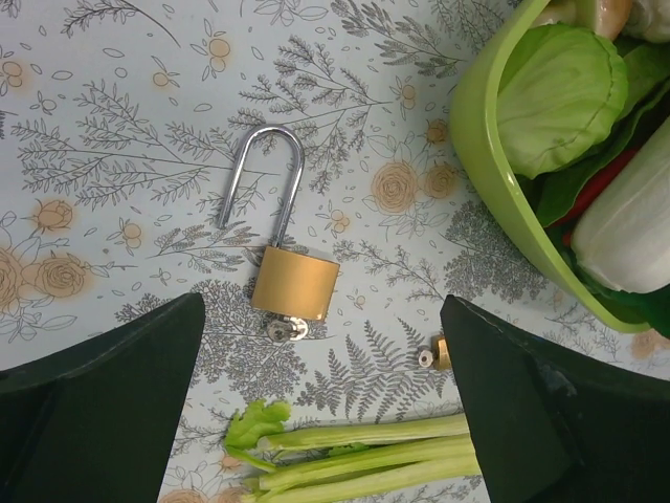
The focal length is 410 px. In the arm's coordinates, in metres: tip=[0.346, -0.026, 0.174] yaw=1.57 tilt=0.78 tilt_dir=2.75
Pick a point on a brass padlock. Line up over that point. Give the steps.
Brass padlock: pixel (294, 288)
Spot straight below the gripper: (249, 245)
Gap right in the image ≈ 0.028 m
Gap up in the image ≈ -0.029 m
Image right, in the arm's axes = (cos(yaw), sin(yaw)) = (cos(1.57), sin(1.57)) = (0.001, 1.000)
Image up, in the arm's axes = (-sin(yaw), cos(yaw)) = (-1.000, 0.001)
Move = gap right * image right + gap up * image up = 0.028 * (0.001, 1.000) + (-0.029) * (-1.000, 0.001) = (0.029, 0.028) m
Goal = tip + move = (0.346, -0.026) + (0.029, 0.028) = (0.375, 0.002) m
Distance to move = sqrt(0.029^2 + 0.028^2) = 0.040 m
Lined up already (within 0.02 m)? 0.040 >= 0.02, so no
